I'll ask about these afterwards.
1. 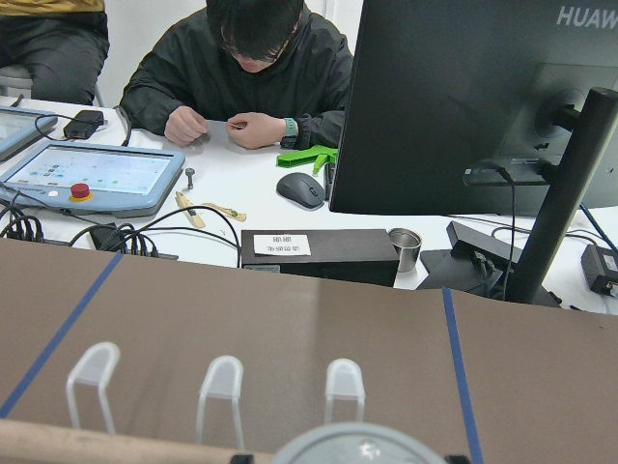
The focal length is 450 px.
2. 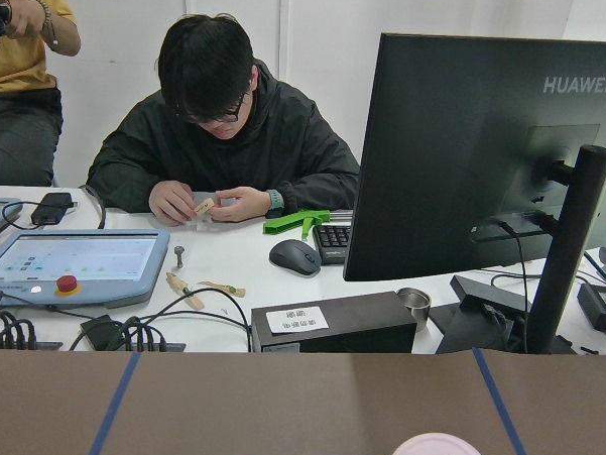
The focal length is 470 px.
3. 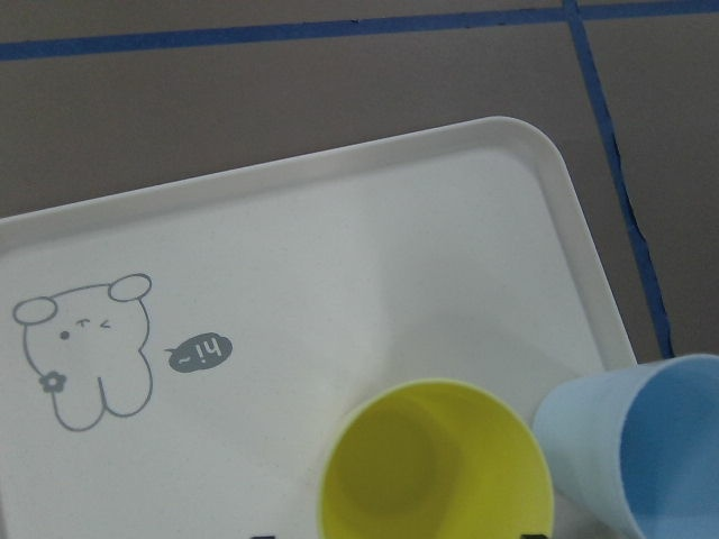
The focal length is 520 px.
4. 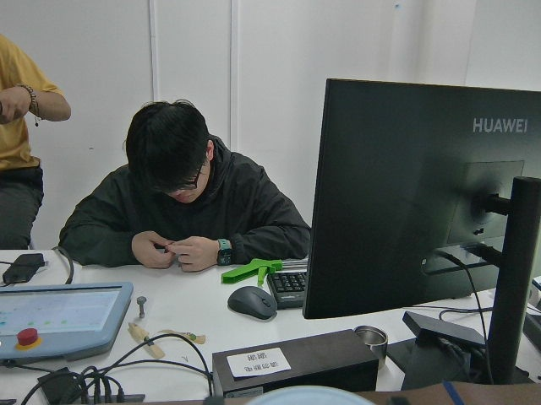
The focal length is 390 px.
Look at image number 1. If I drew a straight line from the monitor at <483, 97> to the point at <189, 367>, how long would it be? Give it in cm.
Around 43.6 cm

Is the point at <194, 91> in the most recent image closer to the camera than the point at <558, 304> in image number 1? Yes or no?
No

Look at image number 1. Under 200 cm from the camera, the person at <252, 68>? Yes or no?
Yes

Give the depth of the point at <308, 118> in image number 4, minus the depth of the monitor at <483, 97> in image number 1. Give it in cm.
175.3 cm

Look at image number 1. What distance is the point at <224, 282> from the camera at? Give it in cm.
Around 52.0 cm

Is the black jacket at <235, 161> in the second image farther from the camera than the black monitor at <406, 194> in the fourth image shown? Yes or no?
Yes

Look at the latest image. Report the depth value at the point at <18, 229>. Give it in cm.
Around 120.1 cm

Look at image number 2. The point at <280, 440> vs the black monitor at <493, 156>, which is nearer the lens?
The point at <280, 440>

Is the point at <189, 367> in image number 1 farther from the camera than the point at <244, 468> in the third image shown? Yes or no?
Yes

